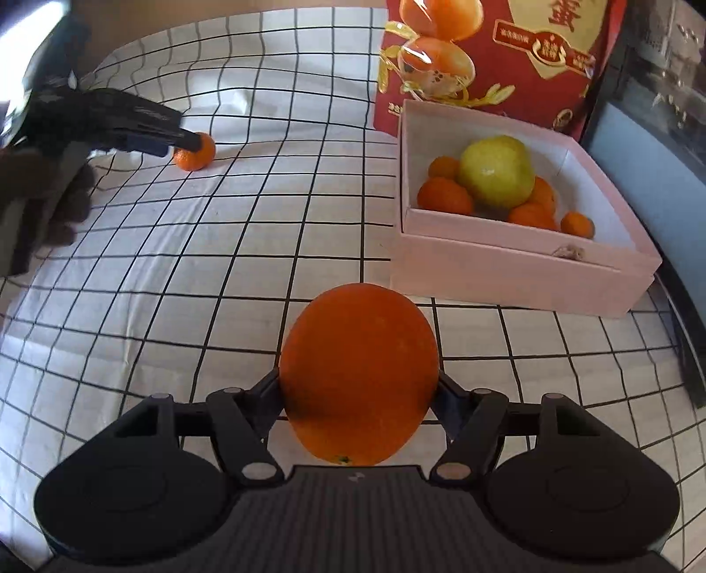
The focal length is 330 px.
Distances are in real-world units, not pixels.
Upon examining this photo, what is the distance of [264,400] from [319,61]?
425 millimetres

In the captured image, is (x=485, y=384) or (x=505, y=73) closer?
(x=485, y=384)

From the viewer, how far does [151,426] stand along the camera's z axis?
68 millimetres

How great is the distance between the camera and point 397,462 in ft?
0.491

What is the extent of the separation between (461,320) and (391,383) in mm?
115

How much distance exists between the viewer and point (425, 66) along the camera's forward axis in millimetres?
276

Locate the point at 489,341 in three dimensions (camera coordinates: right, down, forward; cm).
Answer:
(8.3, 2.8, 19.5)

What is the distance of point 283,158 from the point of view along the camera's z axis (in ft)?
1.069

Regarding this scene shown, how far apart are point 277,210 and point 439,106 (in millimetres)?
190

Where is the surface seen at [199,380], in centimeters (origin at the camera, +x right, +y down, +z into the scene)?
(-9.2, 4.8, 17.1)

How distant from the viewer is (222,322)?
0.646ft

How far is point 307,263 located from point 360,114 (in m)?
0.248

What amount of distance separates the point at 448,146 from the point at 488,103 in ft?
0.219

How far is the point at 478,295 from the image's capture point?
208 millimetres

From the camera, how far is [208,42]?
313mm

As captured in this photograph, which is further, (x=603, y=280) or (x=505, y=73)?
(x=505, y=73)

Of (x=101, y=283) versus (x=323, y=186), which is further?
(x=323, y=186)

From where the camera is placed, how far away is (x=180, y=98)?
32.4 centimetres

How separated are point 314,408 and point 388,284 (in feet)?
0.437

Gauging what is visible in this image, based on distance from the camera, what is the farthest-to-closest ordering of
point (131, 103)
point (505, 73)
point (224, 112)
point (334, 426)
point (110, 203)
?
point (224, 112) > point (110, 203) > point (505, 73) > point (131, 103) > point (334, 426)

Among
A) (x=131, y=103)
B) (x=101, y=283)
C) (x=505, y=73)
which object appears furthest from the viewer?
(x=505, y=73)

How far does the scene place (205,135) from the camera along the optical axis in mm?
294

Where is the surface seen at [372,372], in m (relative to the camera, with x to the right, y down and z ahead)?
(0.005, 0.024, 0.104)
